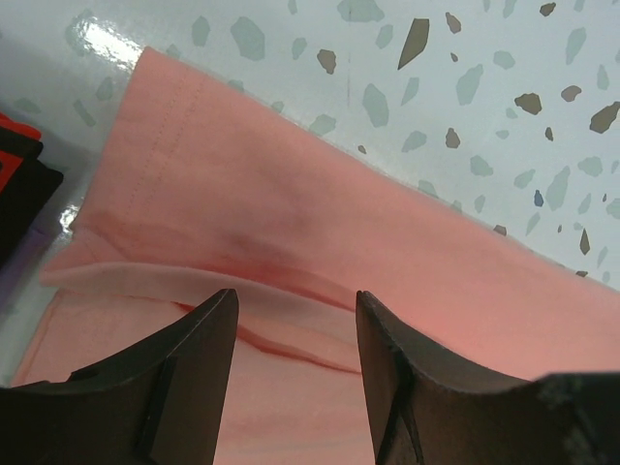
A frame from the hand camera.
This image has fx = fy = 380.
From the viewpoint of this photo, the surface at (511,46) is 196 mm away.
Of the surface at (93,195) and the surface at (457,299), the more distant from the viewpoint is the surface at (457,299).
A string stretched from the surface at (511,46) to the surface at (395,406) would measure 198 mm.
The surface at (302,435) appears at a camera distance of 219 mm.
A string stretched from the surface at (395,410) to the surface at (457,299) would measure 160 mm.
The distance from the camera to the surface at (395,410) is 80 mm.
